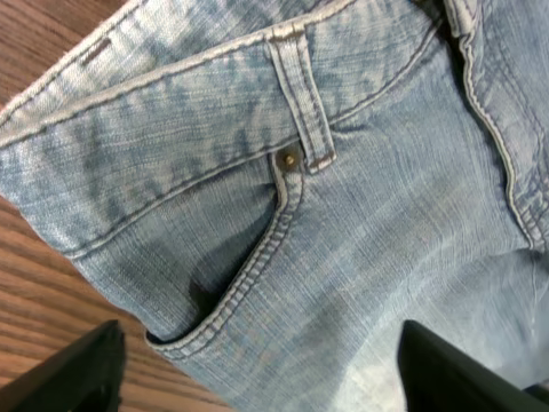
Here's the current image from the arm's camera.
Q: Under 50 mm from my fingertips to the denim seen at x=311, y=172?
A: No.
